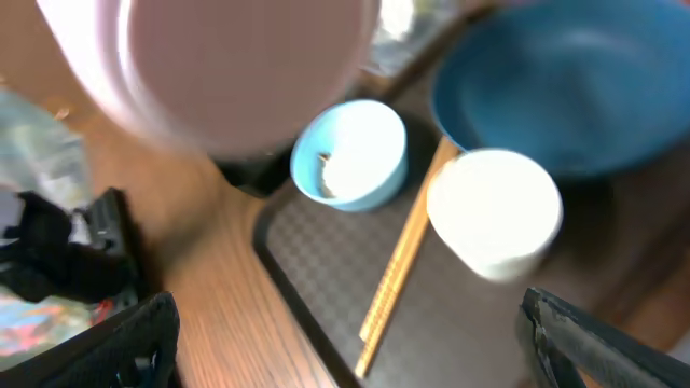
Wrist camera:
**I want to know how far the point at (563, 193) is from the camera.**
28.4 centimeters

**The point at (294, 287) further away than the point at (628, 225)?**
yes

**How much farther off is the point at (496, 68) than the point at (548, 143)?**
4.9 centimeters

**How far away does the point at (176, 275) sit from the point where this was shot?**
43.2 centimeters

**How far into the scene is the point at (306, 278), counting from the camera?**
34.9 centimeters

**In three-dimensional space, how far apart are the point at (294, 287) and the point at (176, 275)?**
17.9 centimeters

